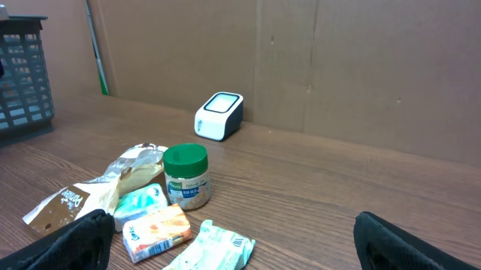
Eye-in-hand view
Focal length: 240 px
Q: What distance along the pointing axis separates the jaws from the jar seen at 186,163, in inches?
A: Approx. 8.6 in.
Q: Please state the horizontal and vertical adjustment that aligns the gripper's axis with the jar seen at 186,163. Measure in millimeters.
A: Go 74 mm to the left and 107 mm down.
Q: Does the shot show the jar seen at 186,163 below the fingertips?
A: No.
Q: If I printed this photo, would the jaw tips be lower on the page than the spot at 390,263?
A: No.
